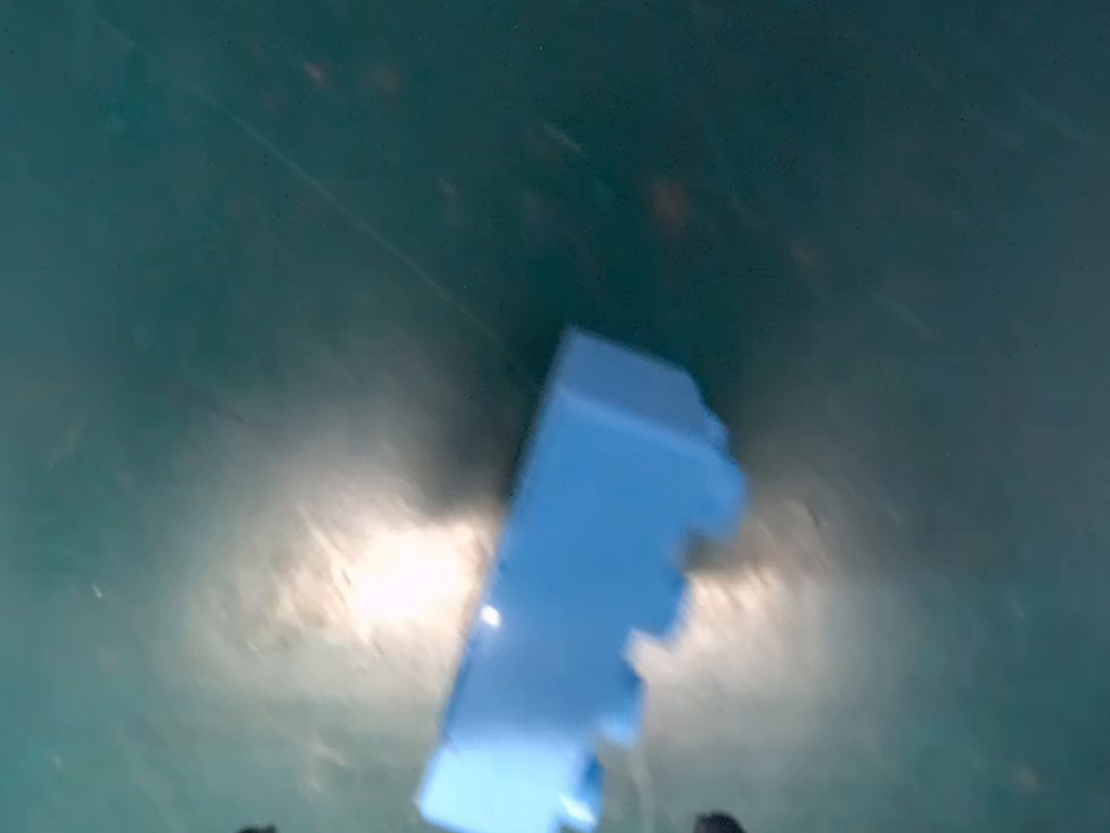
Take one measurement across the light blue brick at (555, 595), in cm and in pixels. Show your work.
Physical size ≈ 2.4 cm
Edges: (488, 573), (671, 635)
Apparent size = √((671 − 488)² + (635 − 573)²) = 193 px
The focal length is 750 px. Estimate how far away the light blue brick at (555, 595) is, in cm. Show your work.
Depth = focal length × physical size / apparent size = 750 × 2.4 / 193 = 9.3 cm
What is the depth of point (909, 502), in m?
0.115
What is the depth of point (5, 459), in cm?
14.1
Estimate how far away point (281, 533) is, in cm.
13.5
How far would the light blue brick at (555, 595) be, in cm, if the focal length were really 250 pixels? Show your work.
Depth = focal length × physical size / apparent size = 250 × 2.4 / 193 = 3.1 cm
